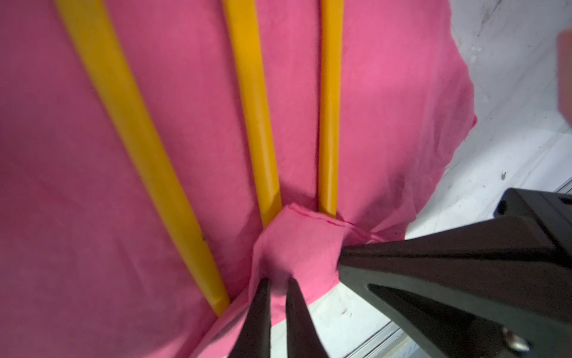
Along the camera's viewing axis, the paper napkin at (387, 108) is 3.4 inches out.
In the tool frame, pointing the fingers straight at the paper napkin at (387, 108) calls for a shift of 1.8 inches right and 2.9 inches up.
